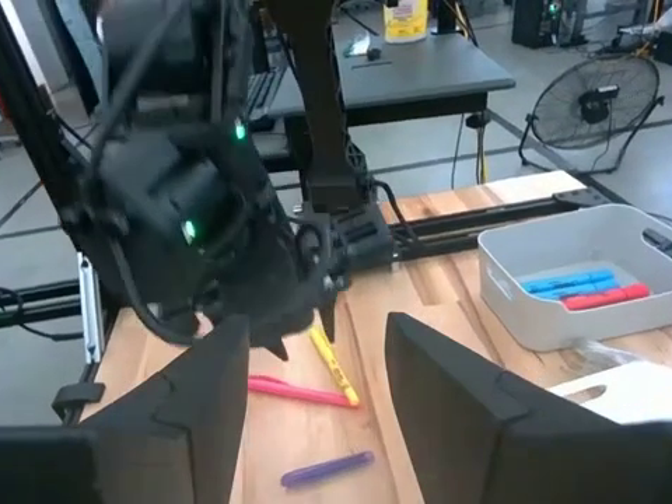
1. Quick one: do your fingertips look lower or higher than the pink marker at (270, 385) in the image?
Higher.
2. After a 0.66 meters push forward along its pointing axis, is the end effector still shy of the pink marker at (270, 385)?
No.
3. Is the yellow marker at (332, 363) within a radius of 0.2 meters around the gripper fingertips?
No.
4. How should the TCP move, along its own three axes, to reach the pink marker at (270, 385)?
Left by 0.018 meters / down by 0.260 meters / forward by 0.328 meters.
